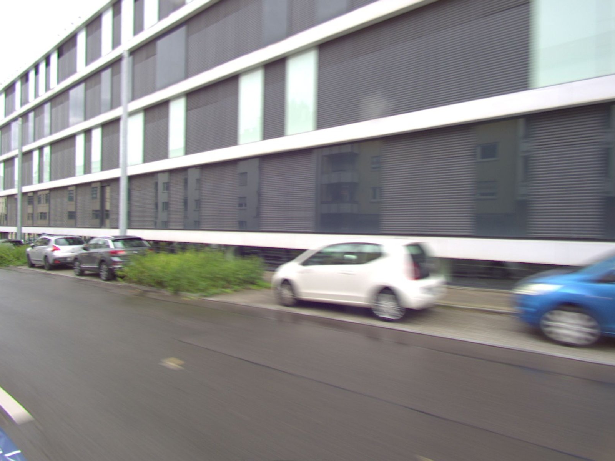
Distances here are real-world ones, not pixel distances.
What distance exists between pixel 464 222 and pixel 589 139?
326 centimetres

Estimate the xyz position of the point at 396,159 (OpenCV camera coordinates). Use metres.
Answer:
(2.74, -2.14, 12.01)

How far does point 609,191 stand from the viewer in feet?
29.1

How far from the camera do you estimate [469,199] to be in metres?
10.7

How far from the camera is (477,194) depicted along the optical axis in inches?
414

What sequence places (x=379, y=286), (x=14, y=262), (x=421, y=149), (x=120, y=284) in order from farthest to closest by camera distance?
(x=14, y=262), (x=120, y=284), (x=421, y=149), (x=379, y=286)

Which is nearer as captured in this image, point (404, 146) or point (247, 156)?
point (404, 146)

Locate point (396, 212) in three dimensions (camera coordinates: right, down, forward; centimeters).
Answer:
(274, -55, 1199)

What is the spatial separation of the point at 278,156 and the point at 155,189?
8816 millimetres

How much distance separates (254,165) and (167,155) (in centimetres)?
676

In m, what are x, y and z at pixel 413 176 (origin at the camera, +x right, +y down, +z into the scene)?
(3.15, -1.57, 11.60)

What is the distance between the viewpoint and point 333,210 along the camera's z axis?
43.7 feet

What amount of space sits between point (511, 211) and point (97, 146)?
81.2 feet

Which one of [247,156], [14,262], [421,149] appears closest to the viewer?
[421,149]

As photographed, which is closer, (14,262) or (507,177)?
(507,177)

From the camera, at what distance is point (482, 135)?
10433 mm

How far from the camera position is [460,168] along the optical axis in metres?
10.9

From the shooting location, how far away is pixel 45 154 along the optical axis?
3091 cm

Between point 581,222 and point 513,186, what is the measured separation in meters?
1.63

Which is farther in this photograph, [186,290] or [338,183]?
[338,183]

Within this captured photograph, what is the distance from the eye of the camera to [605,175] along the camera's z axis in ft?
29.6

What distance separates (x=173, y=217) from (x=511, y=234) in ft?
49.8

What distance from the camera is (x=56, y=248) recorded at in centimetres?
1676
